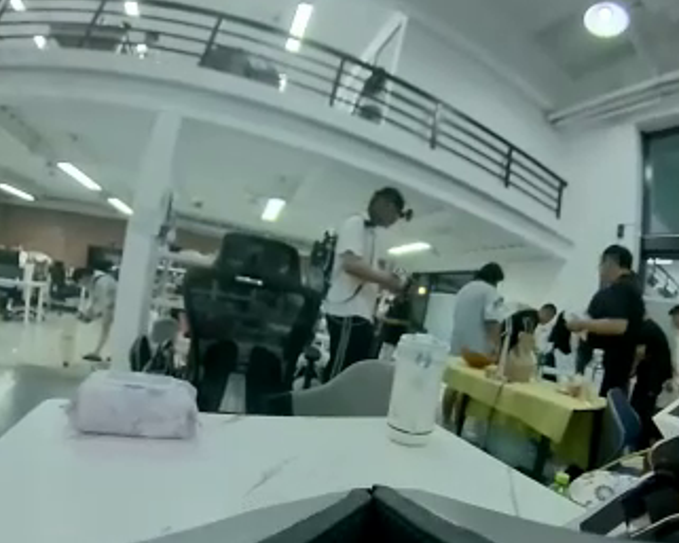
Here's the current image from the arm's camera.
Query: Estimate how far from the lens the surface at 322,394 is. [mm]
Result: Its depth is about 1113 mm.
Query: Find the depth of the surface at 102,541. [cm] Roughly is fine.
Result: Somewhere near 17 cm.
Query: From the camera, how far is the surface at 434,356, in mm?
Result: Looks like 483 mm.
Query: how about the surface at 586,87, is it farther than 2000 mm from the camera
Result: Yes
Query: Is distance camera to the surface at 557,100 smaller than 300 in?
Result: Yes
